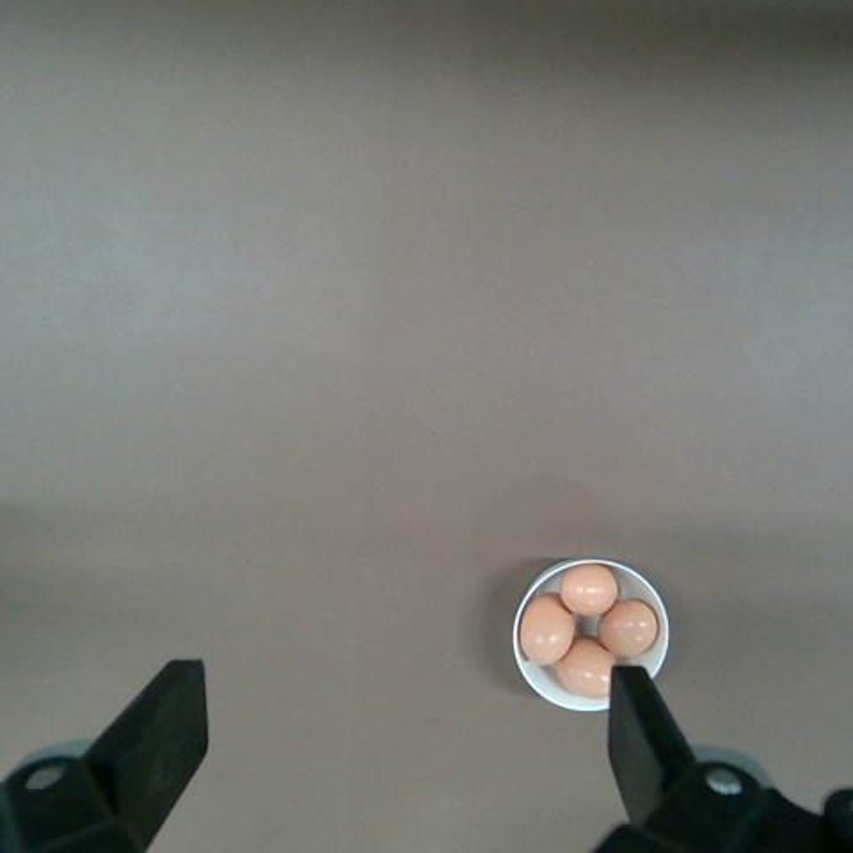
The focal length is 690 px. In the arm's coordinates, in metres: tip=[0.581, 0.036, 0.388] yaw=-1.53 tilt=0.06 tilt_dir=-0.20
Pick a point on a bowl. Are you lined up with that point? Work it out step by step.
Bowl: pixel (539, 676)
Going straight down, the gripper lands at: (434, 475)
Error right in the picture ≈ 0.079 m
Error up in the picture ≈ -0.151 m
Picture right, in the arm's axes = (cos(yaw), sin(yaw)) = (cos(-1.53), sin(-1.53)) = (0.041, -0.999)
Picture up, in the arm's axes = (-sin(yaw), cos(yaw)) = (0.999, 0.041)
Move = error right · picture right + error up · picture up = 0.079 · (0.041, -0.999) + (-0.151) · (0.999, 0.041) = (-0.148, -0.085) m
Goal = tip + move = (0.581, 0.036) + (-0.148, -0.085) = (0.433, -0.049) m
Length of the move = √((-0.148)² + (-0.085)²) = 0.171 m
Lined up (within 0.02 m)? 0.171 ≥ 0.02, so no
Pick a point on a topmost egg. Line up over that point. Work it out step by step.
Topmost egg: pixel (587, 585)
Going straight down, the gripper lands at: (434, 475)
Error right in the picture ≈ 0.114 m
Error up in the picture ≈ -0.079 m
Picture right, in the arm's axes = (cos(yaw), sin(yaw)) = (cos(-1.53), sin(-1.53)) = (0.041, -0.999)
Picture up, in the arm's axes = (-sin(yaw), cos(yaw)) = (0.999, 0.041)
Move = error right · picture right + error up · picture up = 0.114 · (0.041, -0.999) + (-0.079) · (0.999, 0.041) = (-0.074, -0.117) m
Goal = tip + move = (0.581, 0.036) + (-0.074, -0.117) = (0.507, -0.081) m
Length of the move = √((-0.074)² + (-0.117)²) = 0.138 m
Lined up already (within 0.02 m)? 0.138 ≥ 0.02, so no
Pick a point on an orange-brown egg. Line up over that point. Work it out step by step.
Orange-brown egg: pixel (548, 622)
Going straight down, the gripper lands at: (434, 475)
Error right in the picture ≈ 0.085 m
Error up in the picture ≈ -0.108 m
Picture right, in the arm's axes = (cos(yaw), sin(yaw)) = (cos(-1.53), sin(-1.53)) = (0.041, -0.999)
Picture up, in the arm's axes = (-sin(yaw), cos(yaw)) = (0.999, 0.041)
Move = error right · picture right + error up · picture up = 0.085 · (0.041, -0.999) + (-0.108) · (0.999, 0.041) = (-0.104, -0.089) m
Goal = tip + move = (0.581, 0.036) + (-0.104, -0.089) = (0.477, -0.053) m
Length of the move = √((-0.104)² + (-0.089)²) = 0.137 m
Lined up already (within 0.02 m)? 0.137 ≥ 0.02, so no
